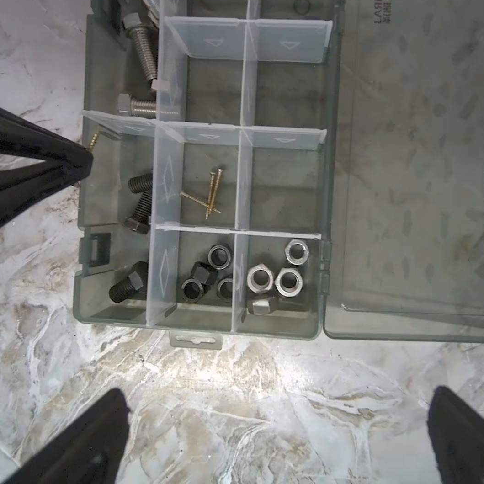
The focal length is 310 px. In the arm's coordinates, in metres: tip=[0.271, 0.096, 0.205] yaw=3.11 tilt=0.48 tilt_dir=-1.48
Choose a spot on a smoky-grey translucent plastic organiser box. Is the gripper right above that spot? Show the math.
Smoky-grey translucent plastic organiser box: pixel (366, 83)
Going straight down, the gripper lands at: (288, 293)
Gap right in the picture ≈ 0.070 m
Gap up in the picture ≈ 0.176 m
Picture right, in the arm's axes = (cos(yaw), sin(yaw)) = (cos(3.11), sin(3.11)) = (-1.000, 0.032)
Picture up, in the arm's axes = (-sin(yaw), cos(yaw)) = (-0.032, -1.000)
Move = gap right * picture right + gap up * picture up = 0.070 * (-1.000, 0.032) + 0.176 * (-0.032, -1.000) = (-0.076, -0.174) m
New position = tip + move = (0.271, 0.096) + (-0.076, -0.174) = (0.195, -0.078) m
Length of the move = sqrt((-0.076)^2 + (-0.174)^2) = 0.190 m
Lined up (within 0.02 m)? 0.190 >= 0.02, so no
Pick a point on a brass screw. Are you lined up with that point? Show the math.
Brass screw: pixel (210, 207)
Going straight down, the gripper lands at: (288, 293)
Gap right in the picture ≈ -0.071 m
Gap up in the picture ≈ 0.073 m
Picture right, in the arm's axes = (cos(yaw), sin(yaw)) = (cos(3.11), sin(3.11)) = (-1.000, 0.032)
Picture up, in the arm's axes = (-sin(yaw), cos(yaw)) = (-0.032, -1.000)
Move = gap right * picture right + gap up * picture up = -0.071 * (-1.000, 0.032) + 0.073 * (-0.032, -1.000) = (0.069, -0.075) m
New position = tip + move = (0.271, 0.096) + (0.069, -0.075) = (0.340, 0.021) m
Length of the move = sqrt(0.069^2 + (-0.075)^2) = 0.102 m
Lined up (within 0.02 m)? 0.102 >= 0.02, so no
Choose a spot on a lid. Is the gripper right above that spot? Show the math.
Lid: pixel (451, 104)
Going straight down, the gripper lands at: (288, 293)
Gap right in the picture ≈ 0.147 m
Gap up in the picture ≈ 0.158 m
Picture right, in the arm's axes = (cos(yaw), sin(yaw)) = (cos(3.11), sin(3.11)) = (-1.000, 0.032)
Picture up, in the arm's axes = (-sin(yaw), cos(yaw)) = (-0.032, -1.000)
Move = gap right * picture right + gap up * picture up = 0.147 * (-1.000, 0.032) + 0.158 * (-0.032, -1.000) = (-0.152, -0.153) m
New position = tip + move = (0.271, 0.096) + (-0.152, -0.153) = (0.119, -0.057) m
Length of the move = sqrt((-0.152)^2 + (-0.153)^2) = 0.216 m
Lined up (within 0.02 m)? 0.216 >= 0.02, so no
